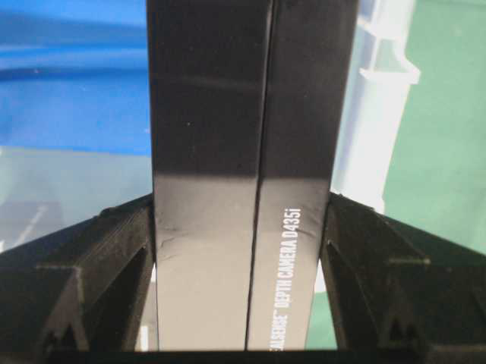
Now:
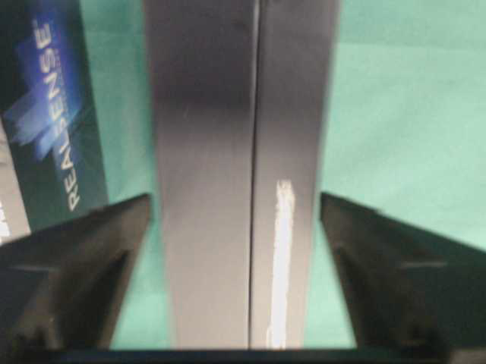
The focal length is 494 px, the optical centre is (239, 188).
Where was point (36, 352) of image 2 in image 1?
on the gripper
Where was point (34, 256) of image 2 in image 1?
on the gripper
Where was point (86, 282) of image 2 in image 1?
on the gripper
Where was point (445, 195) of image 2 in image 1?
hidden
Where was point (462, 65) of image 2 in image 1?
hidden
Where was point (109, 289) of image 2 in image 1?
on the gripper
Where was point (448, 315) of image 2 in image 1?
on the gripper
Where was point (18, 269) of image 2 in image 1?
on the gripper
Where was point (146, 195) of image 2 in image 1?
on the gripper
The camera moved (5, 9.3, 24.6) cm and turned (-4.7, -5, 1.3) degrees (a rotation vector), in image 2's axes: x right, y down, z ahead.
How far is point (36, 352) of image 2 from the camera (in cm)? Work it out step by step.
In image 1: it moves with the camera, so can't triangulate
Estimated depth ≈ 8.6 cm
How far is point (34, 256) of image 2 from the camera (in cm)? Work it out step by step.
In image 1: it moves with the camera, so can't triangulate
Estimated depth ≈ 9.9 cm
